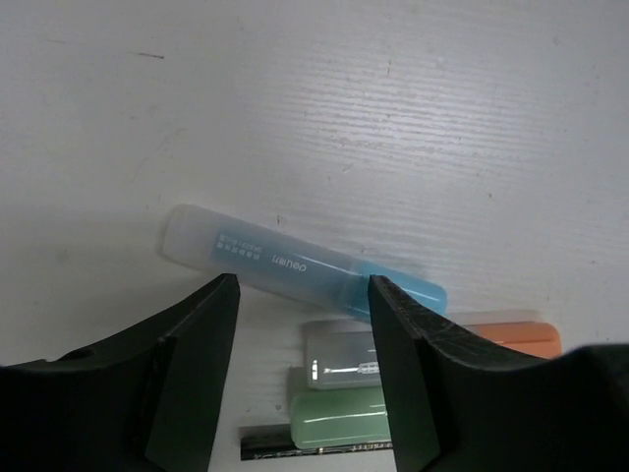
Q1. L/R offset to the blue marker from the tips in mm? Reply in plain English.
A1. Measured sideways from the fingers, the position of the blue marker is 10 mm to the left.

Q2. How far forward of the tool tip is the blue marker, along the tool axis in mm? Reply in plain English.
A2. For the fingertips to be even with the blue marker, the arm must advance 7 mm.

